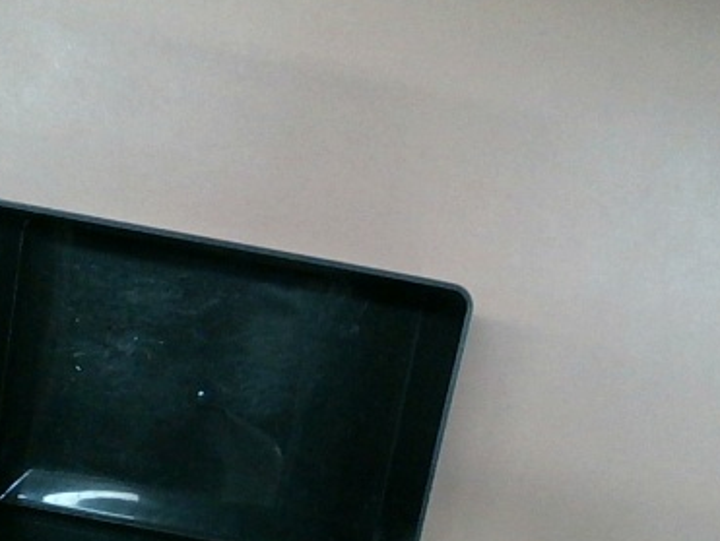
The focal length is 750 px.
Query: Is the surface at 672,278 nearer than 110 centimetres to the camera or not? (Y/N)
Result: Y
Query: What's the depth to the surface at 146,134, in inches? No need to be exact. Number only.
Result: 21
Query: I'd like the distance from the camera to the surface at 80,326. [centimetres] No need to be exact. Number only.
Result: 54
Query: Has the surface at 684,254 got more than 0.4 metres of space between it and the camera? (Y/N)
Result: Y
